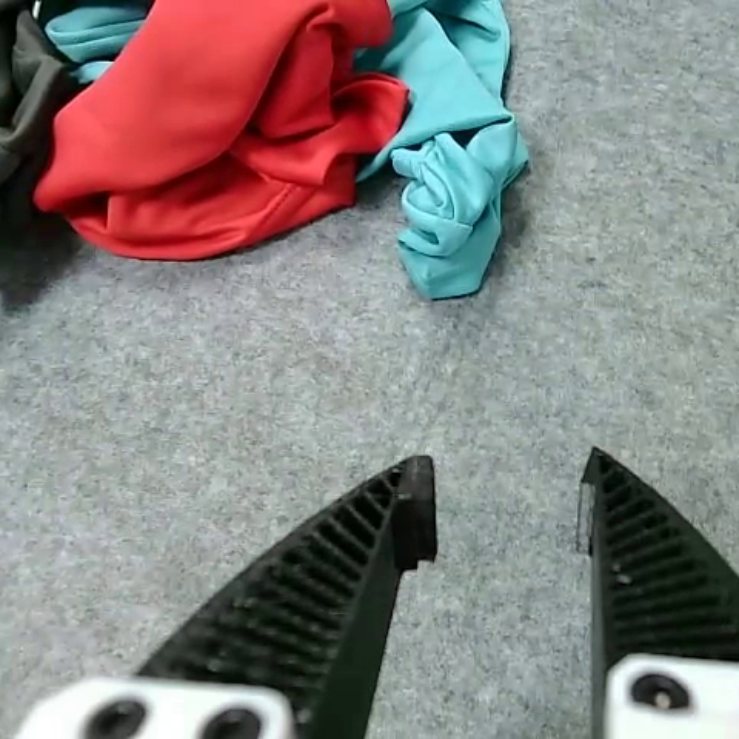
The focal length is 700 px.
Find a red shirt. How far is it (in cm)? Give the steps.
Pixel: (217, 123)
Edge pixels: (54, 130), (396, 130)
Span in the image = 396 - 54 = 342 px
Real span ≈ 15.0 cm
Distance = focal length · real span / span in the image = 700 · 15.0 / 342 = 30.7 cm
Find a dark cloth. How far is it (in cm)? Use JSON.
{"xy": [19, 76], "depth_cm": 32.0}
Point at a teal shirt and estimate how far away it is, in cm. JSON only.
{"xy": [448, 154], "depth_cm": 31.0}
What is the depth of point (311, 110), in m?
0.326
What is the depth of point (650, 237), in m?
0.332
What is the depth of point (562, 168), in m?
0.351
